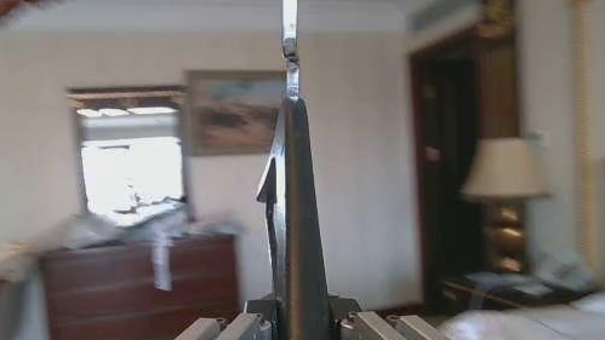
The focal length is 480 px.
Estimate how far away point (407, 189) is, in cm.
393.6
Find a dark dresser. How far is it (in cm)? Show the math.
Pixel: (109, 315)
Edge pixels: (49, 315), (238, 296)
Span in the image = sqrt((238 - 49)**2 + (315 - 296)**2) = 190 px
Actual span ~ 111.9 cm
Depth = focal length * actual span / span in the image = 480 * 111.9 / 190 = 282.7 cm
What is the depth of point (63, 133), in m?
3.204
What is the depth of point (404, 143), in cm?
391.6
